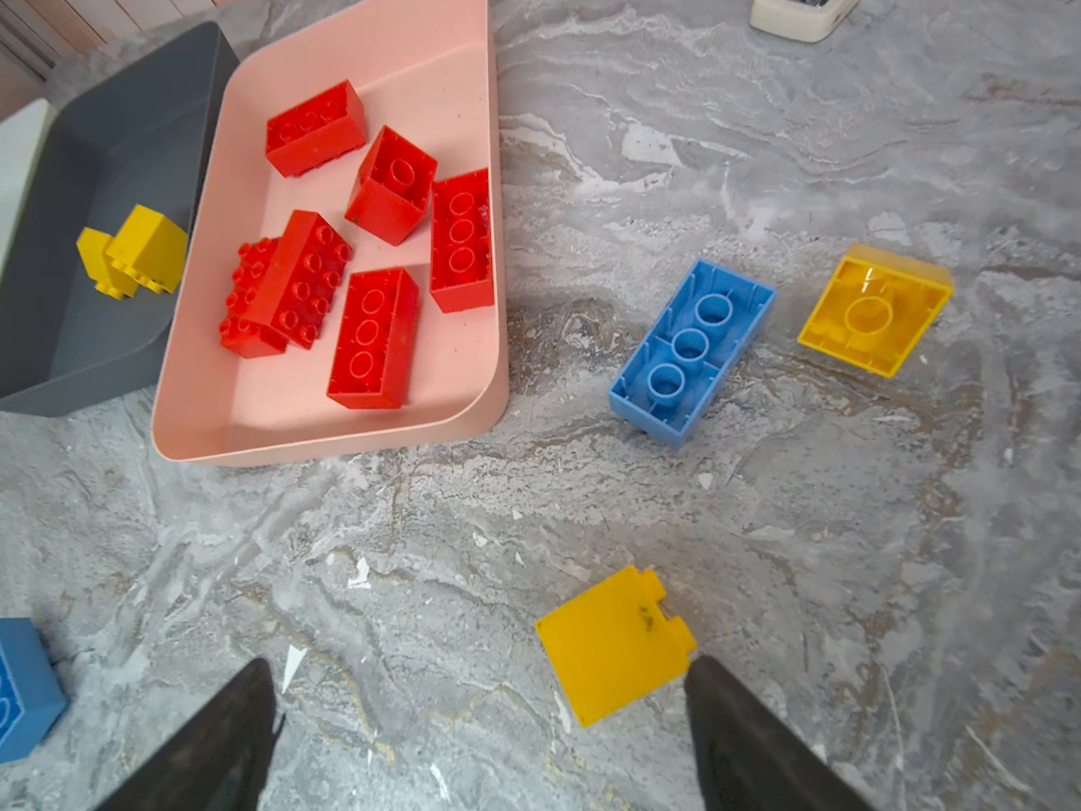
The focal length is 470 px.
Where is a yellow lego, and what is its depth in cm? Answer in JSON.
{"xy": [884, 297], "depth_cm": 16.2}
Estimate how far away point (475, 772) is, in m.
0.18
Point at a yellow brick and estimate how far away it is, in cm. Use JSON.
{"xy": [148, 250], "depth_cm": 30.9}
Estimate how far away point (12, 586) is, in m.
0.30
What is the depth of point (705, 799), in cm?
8.7
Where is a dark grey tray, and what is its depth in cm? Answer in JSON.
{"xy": [72, 347], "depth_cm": 35.7}
